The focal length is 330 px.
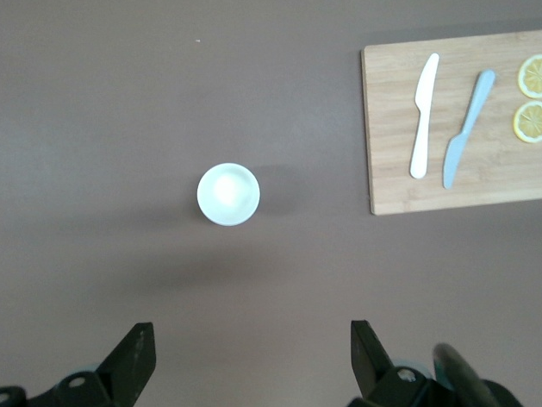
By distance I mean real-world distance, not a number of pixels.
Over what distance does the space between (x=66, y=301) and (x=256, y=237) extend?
0.302 meters

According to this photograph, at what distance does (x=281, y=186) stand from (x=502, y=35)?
0.377m

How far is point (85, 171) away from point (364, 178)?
406 mm

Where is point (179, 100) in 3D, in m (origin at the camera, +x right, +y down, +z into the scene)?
(-0.130, -0.146, 0.474)

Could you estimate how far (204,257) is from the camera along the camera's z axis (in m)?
0.500

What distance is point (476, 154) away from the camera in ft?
1.573

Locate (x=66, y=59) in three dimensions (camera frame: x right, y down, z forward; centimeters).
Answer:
(-28.4, -20.0, 46.3)

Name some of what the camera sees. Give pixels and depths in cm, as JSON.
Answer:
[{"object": "wooden cutting board", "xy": [453, 126], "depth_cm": 47.3}]

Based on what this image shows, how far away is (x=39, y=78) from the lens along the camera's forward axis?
46.5 cm

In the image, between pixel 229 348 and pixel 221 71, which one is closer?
pixel 221 71

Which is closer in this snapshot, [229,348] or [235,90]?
[235,90]

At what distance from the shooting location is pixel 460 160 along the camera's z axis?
480mm

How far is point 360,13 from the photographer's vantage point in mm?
467

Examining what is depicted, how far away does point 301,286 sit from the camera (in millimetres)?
509

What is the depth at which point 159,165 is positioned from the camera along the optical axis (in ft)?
1.588

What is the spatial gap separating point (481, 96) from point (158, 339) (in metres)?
0.597

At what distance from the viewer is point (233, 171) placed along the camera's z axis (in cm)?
41.8
